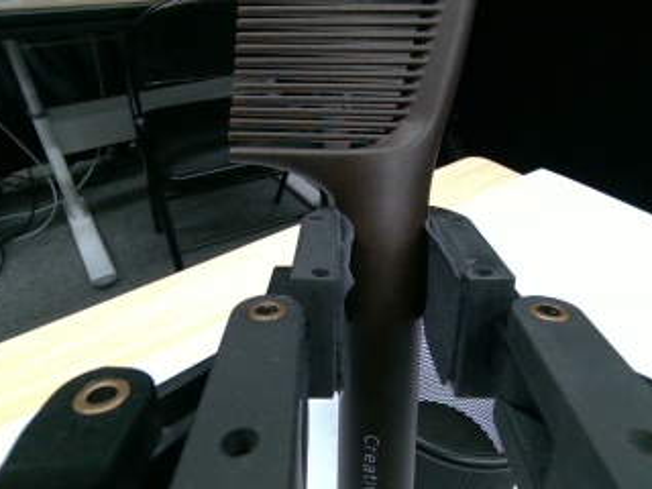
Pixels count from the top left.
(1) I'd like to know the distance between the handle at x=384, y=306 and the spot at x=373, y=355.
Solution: 12 millimeters
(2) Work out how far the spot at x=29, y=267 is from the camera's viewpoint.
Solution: 1378 millimeters
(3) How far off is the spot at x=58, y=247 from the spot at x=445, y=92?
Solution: 1622 millimeters
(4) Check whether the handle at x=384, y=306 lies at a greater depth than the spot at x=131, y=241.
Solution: No
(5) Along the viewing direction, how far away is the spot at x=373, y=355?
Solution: 103 millimeters
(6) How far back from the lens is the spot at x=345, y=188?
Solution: 99 millimeters
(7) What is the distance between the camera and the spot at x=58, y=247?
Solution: 1458 millimeters
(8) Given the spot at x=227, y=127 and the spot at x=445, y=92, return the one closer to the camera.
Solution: The spot at x=445, y=92
